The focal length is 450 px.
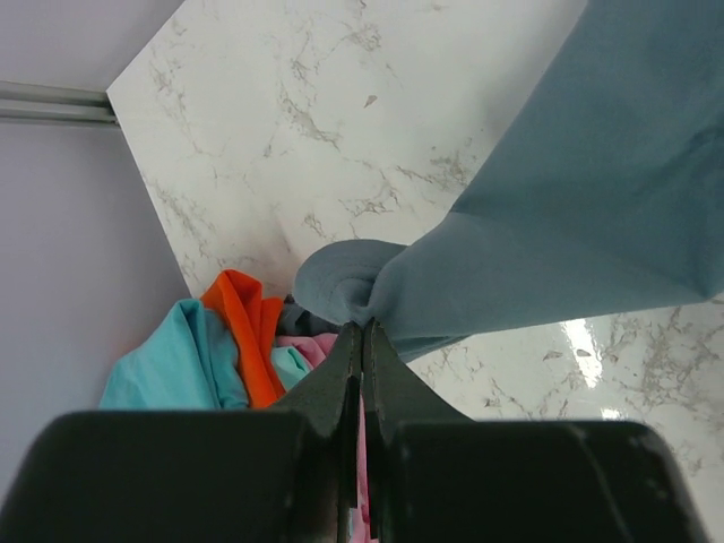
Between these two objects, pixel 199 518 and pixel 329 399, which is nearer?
pixel 199 518

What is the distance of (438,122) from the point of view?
0.31 metres

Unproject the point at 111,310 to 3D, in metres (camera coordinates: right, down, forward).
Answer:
(-0.279, 0.041, 0.478)

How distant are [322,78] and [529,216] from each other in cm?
21.1

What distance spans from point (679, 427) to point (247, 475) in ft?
1.11

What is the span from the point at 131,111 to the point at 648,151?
48.1cm

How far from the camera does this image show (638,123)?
222mm

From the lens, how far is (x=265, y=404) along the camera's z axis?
13.23 inches

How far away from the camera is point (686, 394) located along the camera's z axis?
0.28 metres

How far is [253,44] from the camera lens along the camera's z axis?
0.38m

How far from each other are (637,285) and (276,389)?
251 mm

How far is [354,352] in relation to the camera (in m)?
0.11

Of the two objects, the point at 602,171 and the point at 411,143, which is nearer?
the point at 602,171

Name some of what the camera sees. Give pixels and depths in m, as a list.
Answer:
- folded teal t-shirt (171, 361): 0.343 m
- large slate grey-blue cloth t-shirt (587, 203): 0.229 m
- folded pink t-shirt (311, 346): 0.359 m
- folded orange t-shirt (243, 328): 0.346 m

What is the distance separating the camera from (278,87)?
0.37 meters

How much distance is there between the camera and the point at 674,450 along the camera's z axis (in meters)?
0.29

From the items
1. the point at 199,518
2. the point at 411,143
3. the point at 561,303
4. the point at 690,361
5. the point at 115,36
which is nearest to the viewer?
the point at 199,518

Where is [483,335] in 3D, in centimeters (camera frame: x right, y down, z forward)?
(8.7, 4.7, 33.5)
